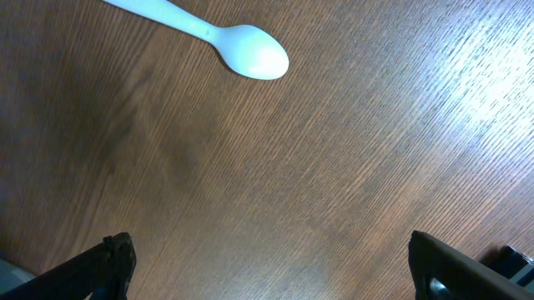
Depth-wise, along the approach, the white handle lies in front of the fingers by 5.5 inches.
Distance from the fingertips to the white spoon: 5.5 inches.
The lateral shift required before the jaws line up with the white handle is 1.8 inches to the left.
